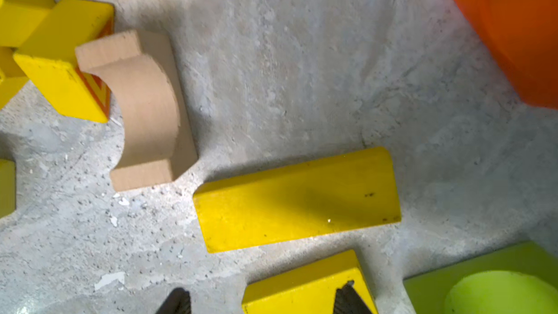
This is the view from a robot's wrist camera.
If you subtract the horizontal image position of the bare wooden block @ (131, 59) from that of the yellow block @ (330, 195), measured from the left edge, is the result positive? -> yes
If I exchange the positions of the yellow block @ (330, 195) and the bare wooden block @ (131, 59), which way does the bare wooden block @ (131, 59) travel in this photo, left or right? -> right
